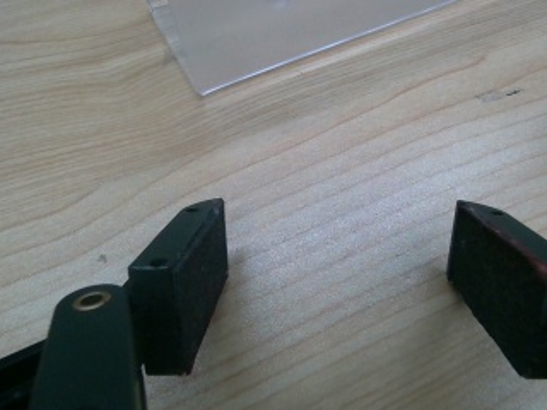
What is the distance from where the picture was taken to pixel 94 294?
2.98 inches

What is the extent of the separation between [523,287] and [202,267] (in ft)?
0.246

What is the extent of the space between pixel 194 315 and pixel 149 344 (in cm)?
1.1

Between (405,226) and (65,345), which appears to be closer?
(65,345)

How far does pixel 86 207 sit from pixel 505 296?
0.167 metres

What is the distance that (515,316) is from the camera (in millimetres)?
82

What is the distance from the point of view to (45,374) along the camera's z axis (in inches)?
2.25

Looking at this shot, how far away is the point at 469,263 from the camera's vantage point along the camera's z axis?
0.372 feet

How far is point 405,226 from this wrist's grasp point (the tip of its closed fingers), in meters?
0.070

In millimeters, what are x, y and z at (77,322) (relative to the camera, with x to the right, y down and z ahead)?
(-34, 21, 68)

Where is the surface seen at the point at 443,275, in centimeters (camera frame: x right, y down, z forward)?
(7.4, 3.1, 15.6)

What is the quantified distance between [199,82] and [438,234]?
0.485 feet

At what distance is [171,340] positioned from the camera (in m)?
0.080

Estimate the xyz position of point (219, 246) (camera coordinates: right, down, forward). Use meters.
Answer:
(-0.017, 0.013, 0.119)

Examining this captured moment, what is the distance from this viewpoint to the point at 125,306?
0.072m

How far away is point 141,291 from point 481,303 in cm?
9.1

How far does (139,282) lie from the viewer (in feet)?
0.253

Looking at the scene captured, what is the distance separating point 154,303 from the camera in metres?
0.078

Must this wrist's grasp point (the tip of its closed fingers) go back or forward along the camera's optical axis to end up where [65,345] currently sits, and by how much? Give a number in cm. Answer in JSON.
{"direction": "back", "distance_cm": 5.0}

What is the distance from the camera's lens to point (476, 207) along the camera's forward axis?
0.116 metres
